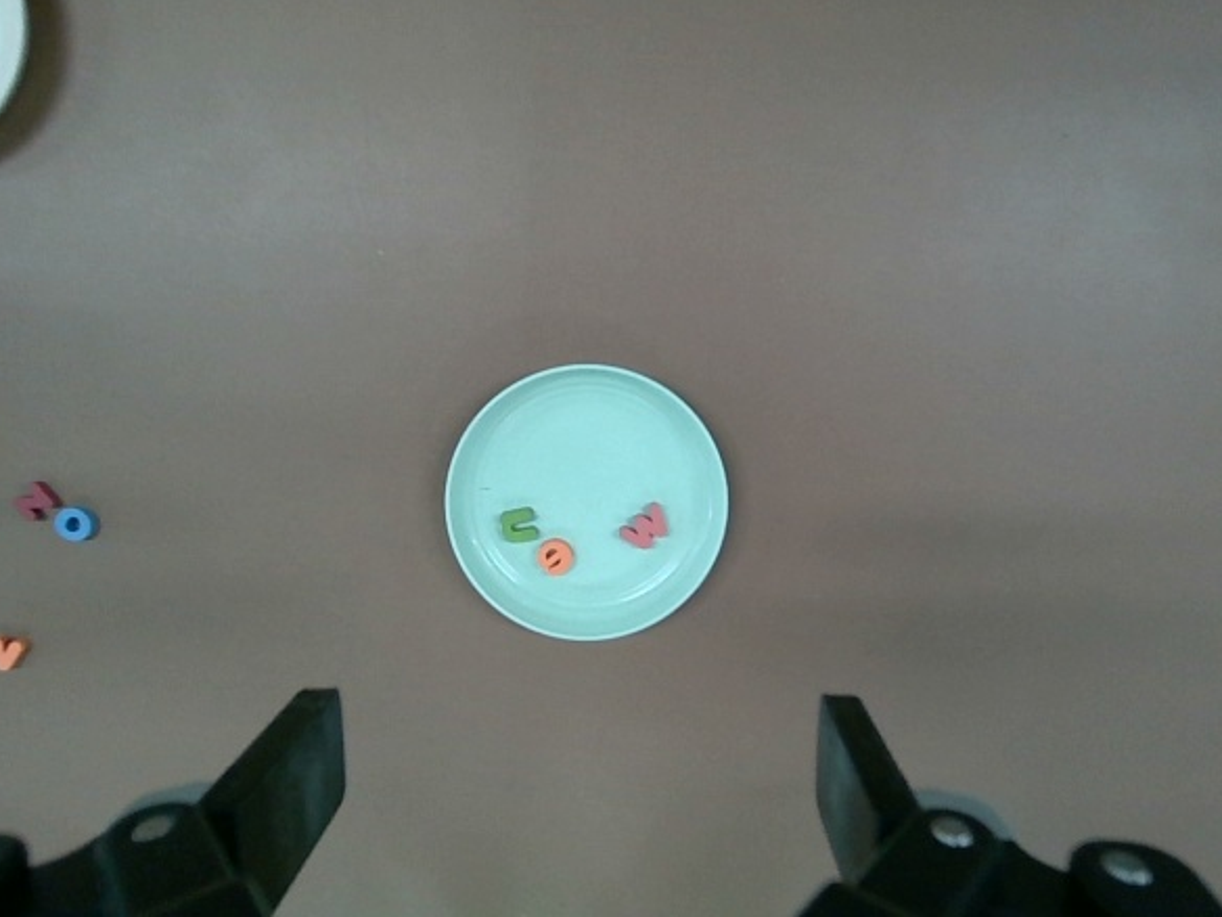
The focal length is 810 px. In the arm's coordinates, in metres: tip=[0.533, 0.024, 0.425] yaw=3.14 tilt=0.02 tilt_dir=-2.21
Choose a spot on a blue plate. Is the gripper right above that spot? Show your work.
Blue plate: at (582, 444)
Where the gripper would land: (615, 441)
Error right in the image: about -0.023 m
Error up in the image: about -0.002 m
Image right, in the arm's axes = (cos(yaw), sin(yaw)) = (cos(3.14), sin(3.14)) = (-1.000, 0.002)
Image up, in the arm's axes = (-sin(yaw), cos(yaw)) = (-0.002, -1.000)
Move = error right * image right + error up * image up = -0.023 * (-1.000, 0.002) + (-0.002) * (-0.002, -1.000) = (0.023, 0.002) m
Goal = tip + move = (0.533, 0.024) + (0.023, 0.002) = (0.556, 0.026) m
Distance to move = sqrt(0.023^2 + 0.002^2) = 0.023 m
Lined up (within 0.02 m)? 0.023 >= 0.02, so no
